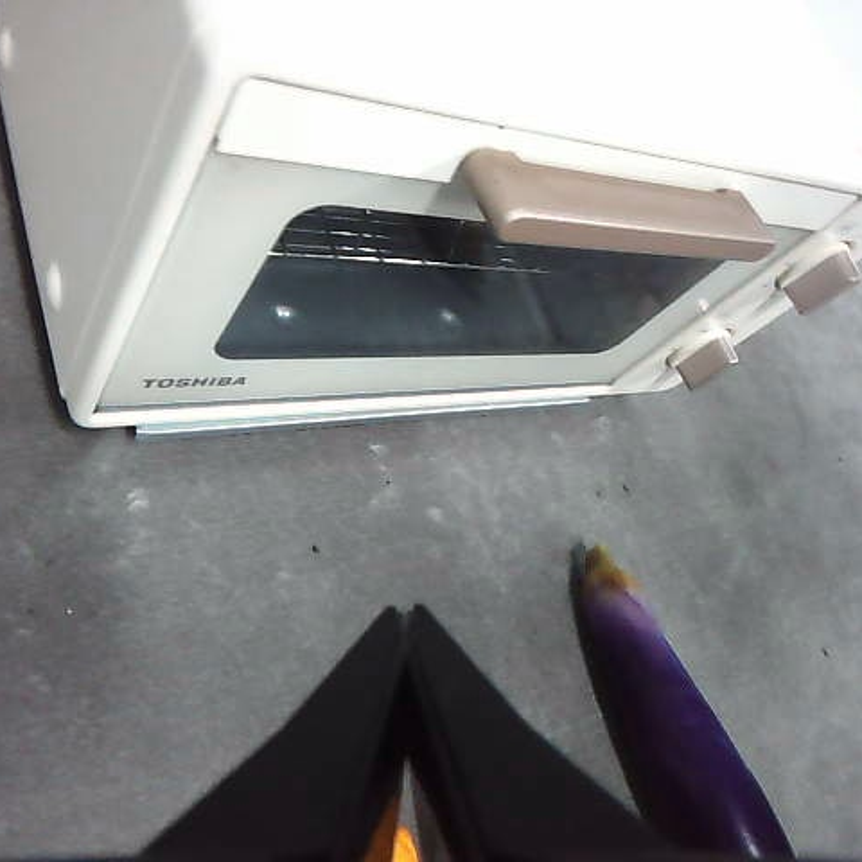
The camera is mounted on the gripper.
<question>Is the beige handle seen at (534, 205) at a distance of less than 29cm from the tips of the gripper fingers? Yes or no?</question>
<answer>Yes</answer>
<question>Say how far the tool tip is from the eggplant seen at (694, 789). Give it in centimetres.</question>
<answer>About 31.7cm</answer>
